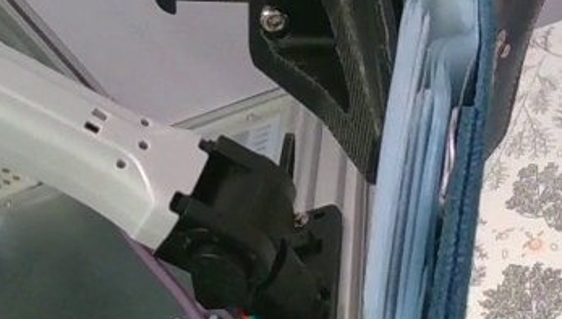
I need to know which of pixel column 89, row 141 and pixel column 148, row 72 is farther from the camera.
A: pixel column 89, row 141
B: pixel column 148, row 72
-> B
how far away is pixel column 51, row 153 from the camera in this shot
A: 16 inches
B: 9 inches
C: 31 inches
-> A
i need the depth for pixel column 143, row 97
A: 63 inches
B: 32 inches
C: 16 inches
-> B
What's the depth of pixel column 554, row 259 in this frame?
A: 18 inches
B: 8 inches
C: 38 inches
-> A
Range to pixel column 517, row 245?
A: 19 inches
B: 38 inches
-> A
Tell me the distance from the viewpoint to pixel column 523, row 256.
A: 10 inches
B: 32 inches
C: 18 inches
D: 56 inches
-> C
